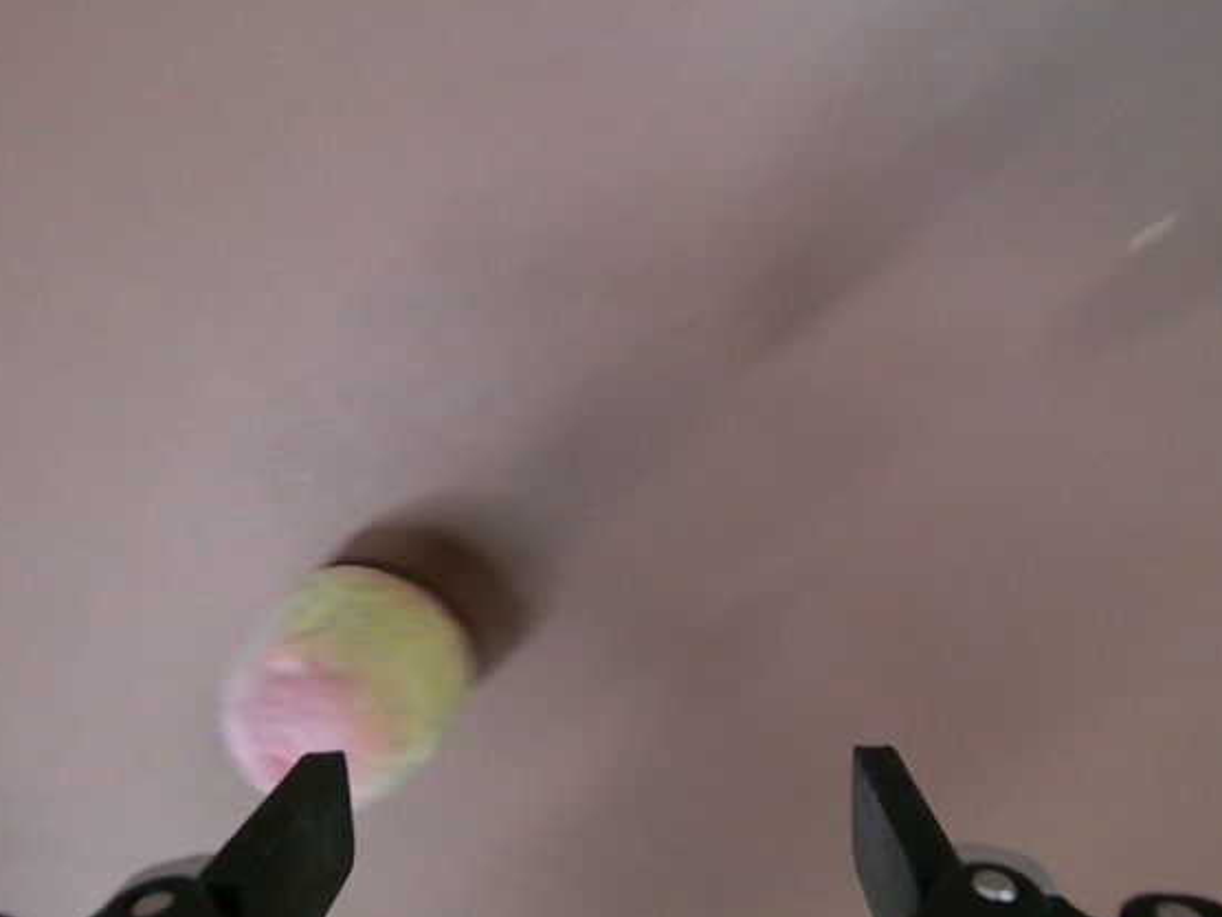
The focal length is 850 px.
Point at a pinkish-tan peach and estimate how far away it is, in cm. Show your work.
Position in the image: (346, 687)
Opposite edges: (268, 617), (417, 766)
Apparent size = √((417 − 268)² + (766 − 617)²) = 211 px
True size ≈ 6.6 cm
Depth = focal length × true size ÷ apparent size = 850 × 6.6 ÷ 211 = 26.6 cm
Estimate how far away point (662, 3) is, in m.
0.220
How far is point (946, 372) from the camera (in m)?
0.249
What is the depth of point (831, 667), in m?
0.294
